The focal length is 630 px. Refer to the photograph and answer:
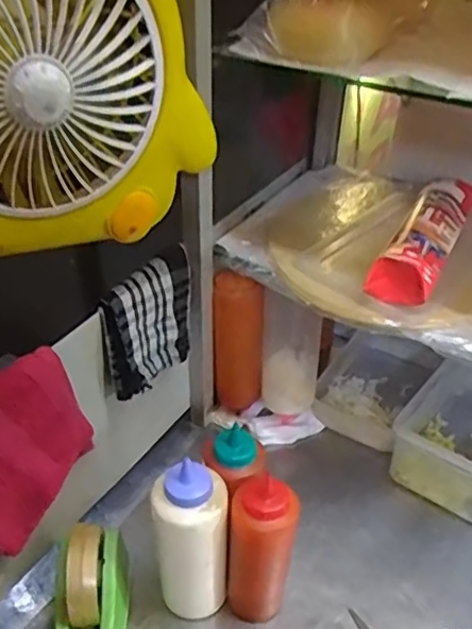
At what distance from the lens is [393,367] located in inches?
35.76

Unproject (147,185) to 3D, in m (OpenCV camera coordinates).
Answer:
(-0.072, -0.100, 0.526)

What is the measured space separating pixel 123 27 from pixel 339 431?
1.768ft

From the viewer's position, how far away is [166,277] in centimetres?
64.2

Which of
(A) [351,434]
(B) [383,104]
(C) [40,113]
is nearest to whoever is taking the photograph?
(C) [40,113]

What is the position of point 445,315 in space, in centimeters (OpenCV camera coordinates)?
(19.5, 0.4, 61.2)

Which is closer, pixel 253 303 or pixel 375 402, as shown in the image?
pixel 253 303

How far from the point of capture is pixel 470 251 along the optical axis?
69.7 centimetres

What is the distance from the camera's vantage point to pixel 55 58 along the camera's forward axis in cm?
42.6

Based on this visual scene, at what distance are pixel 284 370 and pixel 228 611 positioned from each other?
12.16 inches

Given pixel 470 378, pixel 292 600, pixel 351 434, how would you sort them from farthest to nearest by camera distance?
pixel 470 378
pixel 351 434
pixel 292 600

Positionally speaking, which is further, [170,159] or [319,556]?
[319,556]

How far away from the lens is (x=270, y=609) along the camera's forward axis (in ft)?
1.996

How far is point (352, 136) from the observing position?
0.922m

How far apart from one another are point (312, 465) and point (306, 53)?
0.452m

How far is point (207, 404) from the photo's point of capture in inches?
31.93

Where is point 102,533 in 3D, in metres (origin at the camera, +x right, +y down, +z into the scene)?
(-0.134, 0.221, 0.602)

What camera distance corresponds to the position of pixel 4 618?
609mm

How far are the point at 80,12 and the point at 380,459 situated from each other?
0.588 m

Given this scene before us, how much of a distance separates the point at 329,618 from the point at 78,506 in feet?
0.969

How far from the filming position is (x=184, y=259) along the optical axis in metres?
0.680

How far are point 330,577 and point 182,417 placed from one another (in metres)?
0.280

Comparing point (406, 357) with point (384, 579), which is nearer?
point (384, 579)
